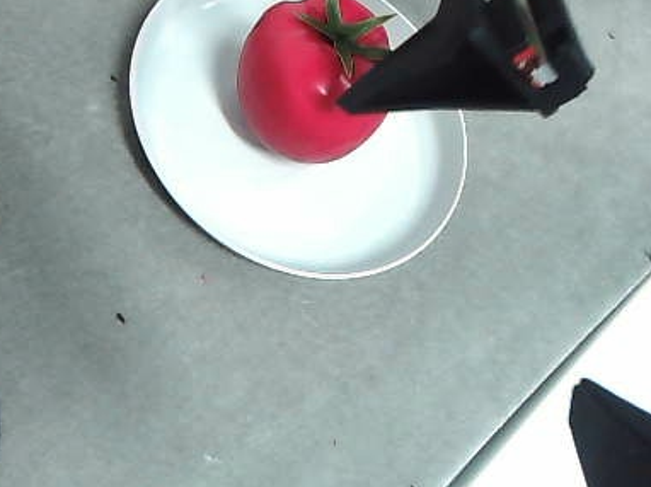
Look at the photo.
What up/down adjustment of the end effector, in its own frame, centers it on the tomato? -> up by 21 millimeters
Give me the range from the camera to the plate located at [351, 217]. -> 404 millimeters
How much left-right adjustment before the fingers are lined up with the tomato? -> right by 10 millimeters
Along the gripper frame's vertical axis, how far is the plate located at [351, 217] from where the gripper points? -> down by 70 millimeters
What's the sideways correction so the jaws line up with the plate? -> right by 33 millimeters
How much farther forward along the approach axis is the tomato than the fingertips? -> 254 millimeters
